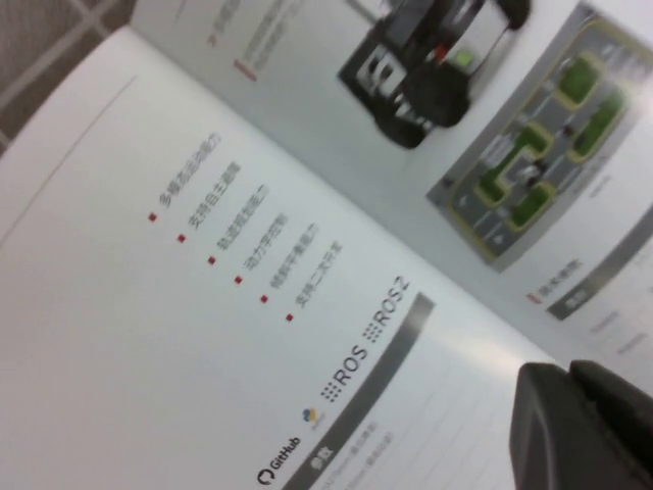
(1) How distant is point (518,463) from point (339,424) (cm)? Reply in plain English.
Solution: Point (518,463) lies at a distance from point (339,424) of about 12.6cm.
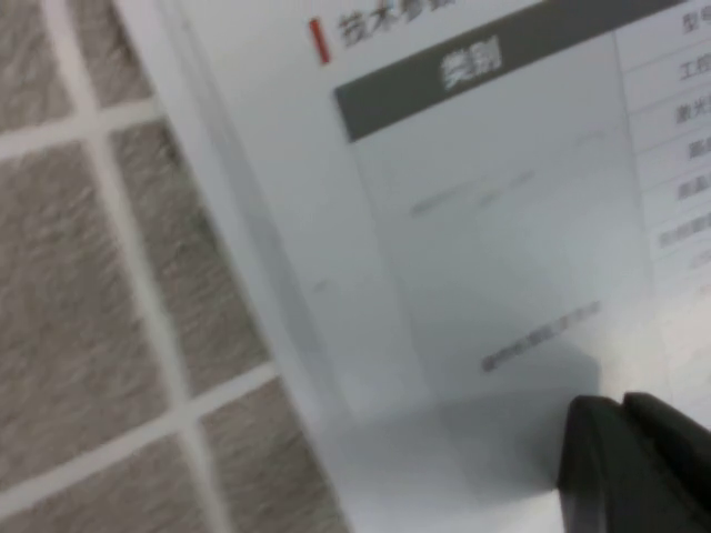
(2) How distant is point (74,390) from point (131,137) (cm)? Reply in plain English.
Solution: Point (74,390) lies at a distance from point (131,137) of about 3.8cm.
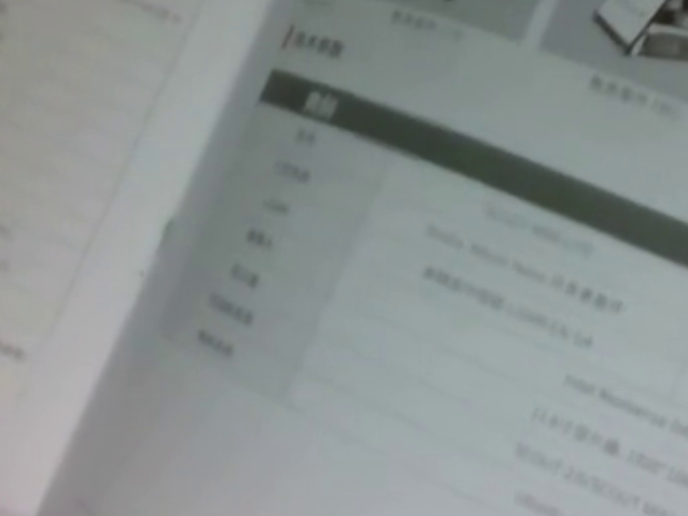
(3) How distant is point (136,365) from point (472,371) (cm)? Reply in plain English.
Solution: Point (136,365) lies at a distance from point (472,371) of about 8.2cm.
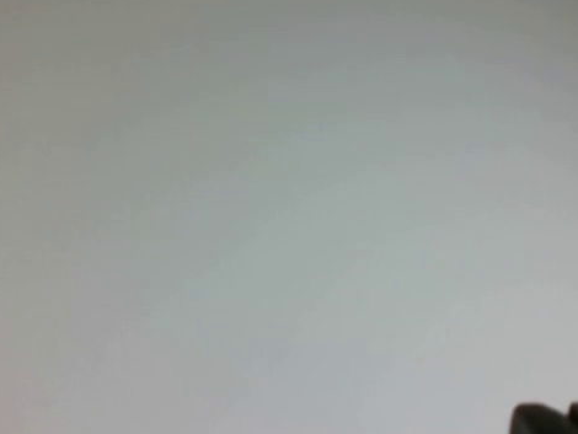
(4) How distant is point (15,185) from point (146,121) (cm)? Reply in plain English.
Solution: Point (15,185) lies at a distance from point (146,121) of about 12.3cm.
